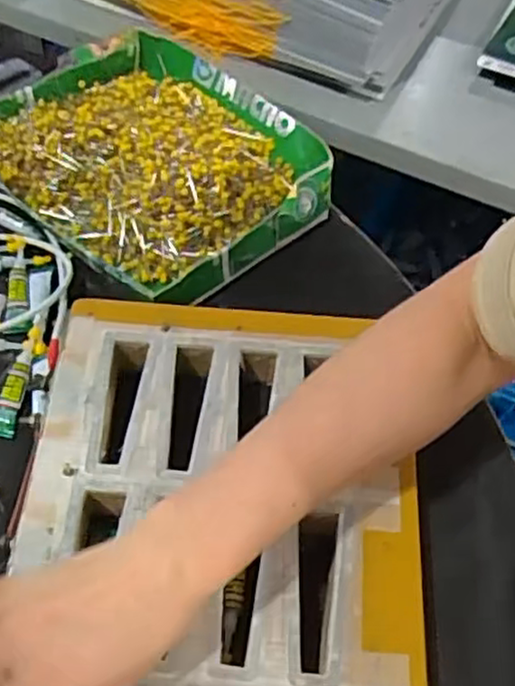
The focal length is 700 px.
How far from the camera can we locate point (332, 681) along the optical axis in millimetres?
336

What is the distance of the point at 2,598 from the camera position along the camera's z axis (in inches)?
11.64

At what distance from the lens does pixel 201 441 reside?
1.404ft

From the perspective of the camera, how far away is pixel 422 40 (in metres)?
0.806

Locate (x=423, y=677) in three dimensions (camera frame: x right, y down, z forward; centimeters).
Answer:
(8.6, 17.6, 34.4)

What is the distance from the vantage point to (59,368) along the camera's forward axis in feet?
1.461

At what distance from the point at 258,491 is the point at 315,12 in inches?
19.77

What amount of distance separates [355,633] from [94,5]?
669 millimetres

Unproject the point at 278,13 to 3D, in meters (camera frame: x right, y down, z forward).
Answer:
(0.015, -0.283, 0.691)

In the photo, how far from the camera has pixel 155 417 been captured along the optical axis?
427 millimetres

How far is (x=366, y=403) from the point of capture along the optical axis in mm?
347

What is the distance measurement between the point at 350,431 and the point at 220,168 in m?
0.319

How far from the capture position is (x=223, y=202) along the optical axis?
58.3cm

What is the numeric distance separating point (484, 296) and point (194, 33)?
48.9 cm

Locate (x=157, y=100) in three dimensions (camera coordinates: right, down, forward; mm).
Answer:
(-87, -195, 633)

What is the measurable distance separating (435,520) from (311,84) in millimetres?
456

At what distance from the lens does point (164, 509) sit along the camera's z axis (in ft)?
1.039
